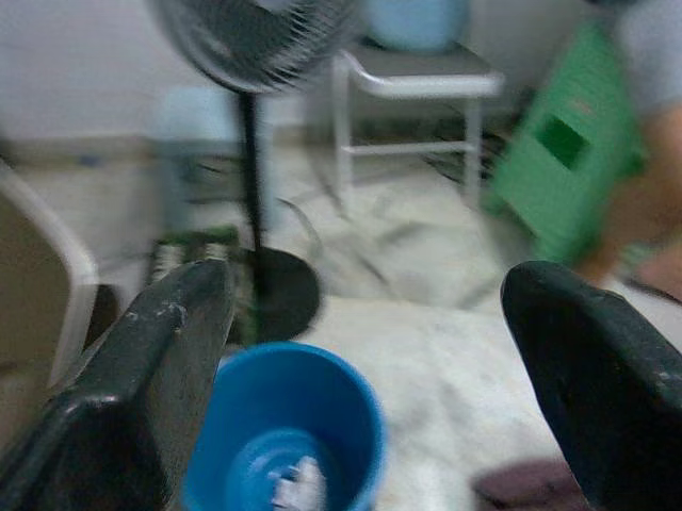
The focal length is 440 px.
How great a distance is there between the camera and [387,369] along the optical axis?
2.939ft

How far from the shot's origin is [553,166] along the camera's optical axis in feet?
3.33

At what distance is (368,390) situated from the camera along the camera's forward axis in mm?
619

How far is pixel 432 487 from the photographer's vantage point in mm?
759

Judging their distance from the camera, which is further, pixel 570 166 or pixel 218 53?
pixel 570 166

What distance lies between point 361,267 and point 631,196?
0.59 metres

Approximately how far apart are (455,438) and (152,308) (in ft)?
2.82

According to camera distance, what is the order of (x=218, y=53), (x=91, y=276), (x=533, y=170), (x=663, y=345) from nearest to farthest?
(x=663, y=345), (x=91, y=276), (x=218, y=53), (x=533, y=170)

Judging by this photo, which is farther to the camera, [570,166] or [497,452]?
[570,166]

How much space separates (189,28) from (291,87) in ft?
0.45

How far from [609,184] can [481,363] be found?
45.9 centimetres

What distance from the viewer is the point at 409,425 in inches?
32.58

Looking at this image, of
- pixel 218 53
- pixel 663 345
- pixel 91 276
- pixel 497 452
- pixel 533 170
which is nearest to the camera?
pixel 663 345

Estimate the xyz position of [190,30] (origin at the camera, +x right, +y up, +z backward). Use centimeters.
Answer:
(-17.2, 24.8, -48.0)

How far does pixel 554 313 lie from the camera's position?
8.0cm

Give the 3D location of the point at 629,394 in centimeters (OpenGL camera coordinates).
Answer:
(4.1, -2.0, -6.2)

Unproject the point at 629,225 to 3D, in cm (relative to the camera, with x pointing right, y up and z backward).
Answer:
(56.3, 5.6, -85.2)

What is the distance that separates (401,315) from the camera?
98.9 centimetres

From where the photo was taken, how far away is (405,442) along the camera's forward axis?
80.6cm

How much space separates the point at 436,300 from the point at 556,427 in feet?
3.19

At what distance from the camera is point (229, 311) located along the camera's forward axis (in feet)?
0.34

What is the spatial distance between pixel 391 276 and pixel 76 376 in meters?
1.03

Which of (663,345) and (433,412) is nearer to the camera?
(663,345)
